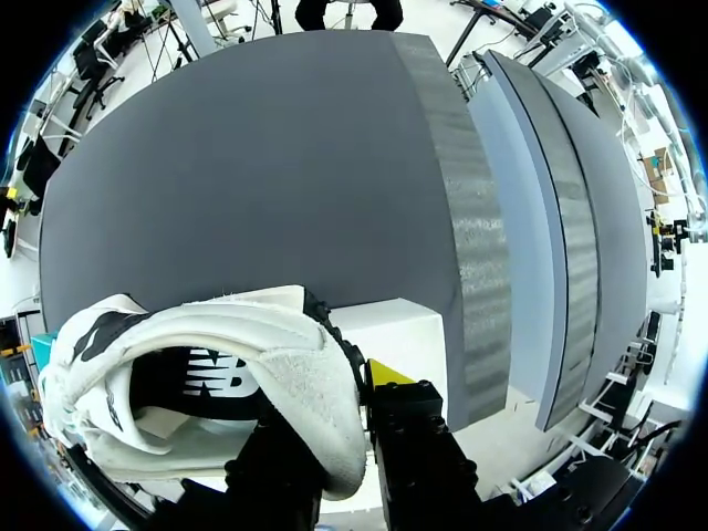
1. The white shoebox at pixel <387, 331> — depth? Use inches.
Roughly 8.5 inches
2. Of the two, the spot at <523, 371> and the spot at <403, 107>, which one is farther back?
The spot at <523, 371>
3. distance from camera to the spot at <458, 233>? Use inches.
Roughly 14.5 inches
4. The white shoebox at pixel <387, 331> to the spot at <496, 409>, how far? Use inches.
Roughly 16.5 inches
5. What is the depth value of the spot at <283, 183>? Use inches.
Roughly 13.5 inches
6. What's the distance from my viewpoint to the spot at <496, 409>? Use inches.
Roughly 15.0 inches
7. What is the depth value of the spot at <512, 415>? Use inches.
Roughly 48.1 inches
